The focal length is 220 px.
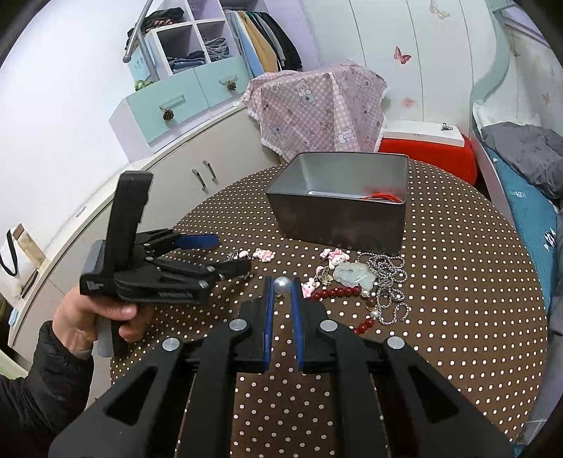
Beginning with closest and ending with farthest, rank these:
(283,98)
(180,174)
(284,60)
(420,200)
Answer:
(420,200) < (180,174) < (283,98) < (284,60)

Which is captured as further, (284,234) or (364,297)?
(284,234)

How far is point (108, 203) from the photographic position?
56.7cm

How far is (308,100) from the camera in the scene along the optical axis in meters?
0.871

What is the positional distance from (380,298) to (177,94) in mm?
1038

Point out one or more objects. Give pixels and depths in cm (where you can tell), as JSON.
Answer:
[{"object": "pink checked cloth", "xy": [317, 109], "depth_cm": 87.7}, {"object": "jade pendant", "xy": [354, 277], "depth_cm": 19.0}, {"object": "beige cabinet", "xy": [169, 176], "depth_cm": 74.8}, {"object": "pearl bead", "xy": [283, 284], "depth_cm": 13.0}, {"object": "silver chain", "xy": [391, 282]}]

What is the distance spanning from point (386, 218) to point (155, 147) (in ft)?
3.024

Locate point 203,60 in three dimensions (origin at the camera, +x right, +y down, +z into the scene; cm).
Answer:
(-39.5, -85.8, 80.4)

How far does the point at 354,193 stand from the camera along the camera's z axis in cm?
28.0

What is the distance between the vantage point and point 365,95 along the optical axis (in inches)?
39.42

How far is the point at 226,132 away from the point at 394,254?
947 mm

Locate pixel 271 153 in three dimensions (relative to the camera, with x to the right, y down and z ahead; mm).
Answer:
(-52, -444, 1208)

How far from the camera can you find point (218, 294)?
23.1 cm

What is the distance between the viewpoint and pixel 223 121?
89.7cm

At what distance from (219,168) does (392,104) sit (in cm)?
128.2

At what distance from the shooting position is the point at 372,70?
1.021 metres

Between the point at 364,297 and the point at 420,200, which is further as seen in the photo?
the point at 420,200

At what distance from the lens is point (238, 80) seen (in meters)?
0.985
